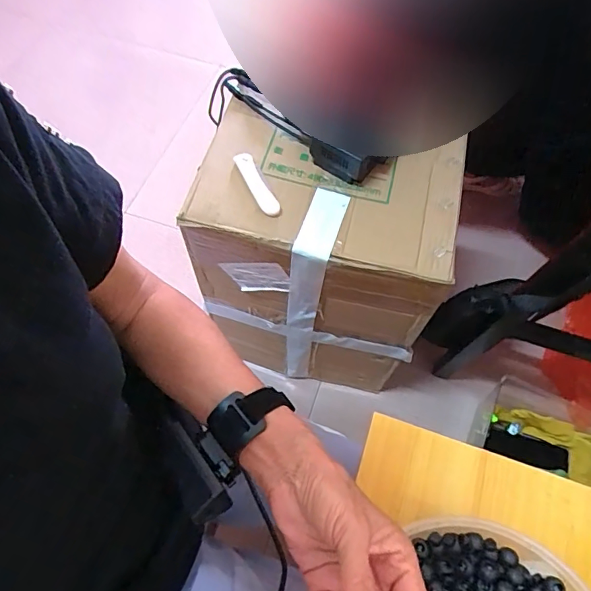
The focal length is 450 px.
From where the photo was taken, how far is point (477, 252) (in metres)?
1.11

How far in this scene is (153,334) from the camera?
35.5 cm

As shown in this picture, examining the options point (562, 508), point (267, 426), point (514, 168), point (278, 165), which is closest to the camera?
point (267, 426)

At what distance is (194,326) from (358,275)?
0.25 meters

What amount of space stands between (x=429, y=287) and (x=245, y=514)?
33.2cm

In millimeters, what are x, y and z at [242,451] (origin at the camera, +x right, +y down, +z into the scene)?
(-37, 110, 319)

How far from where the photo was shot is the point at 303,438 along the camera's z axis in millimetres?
306

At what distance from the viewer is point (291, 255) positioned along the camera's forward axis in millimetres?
537

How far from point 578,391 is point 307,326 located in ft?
2.10

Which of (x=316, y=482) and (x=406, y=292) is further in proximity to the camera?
(x=406, y=292)

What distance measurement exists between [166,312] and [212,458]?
117 mm

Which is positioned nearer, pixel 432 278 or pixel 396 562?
pixel 396 562

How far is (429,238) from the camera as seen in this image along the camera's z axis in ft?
1.80

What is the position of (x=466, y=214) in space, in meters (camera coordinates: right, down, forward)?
(0.485, -0.229, 1.283)

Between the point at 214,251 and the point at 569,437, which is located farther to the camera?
the point at 569,437

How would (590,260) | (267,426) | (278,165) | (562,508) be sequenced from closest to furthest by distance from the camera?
(267,426), (562,508), (590,260), (278,165)

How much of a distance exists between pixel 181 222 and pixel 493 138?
32.50 inches

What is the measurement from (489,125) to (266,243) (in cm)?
76.8

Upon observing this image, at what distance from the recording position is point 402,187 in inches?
23.25

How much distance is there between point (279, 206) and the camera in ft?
1.77

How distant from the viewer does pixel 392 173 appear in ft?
1.91

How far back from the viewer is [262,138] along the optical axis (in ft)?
1.94

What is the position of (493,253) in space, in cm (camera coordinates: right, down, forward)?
(47.9, -10.1, 109.5)
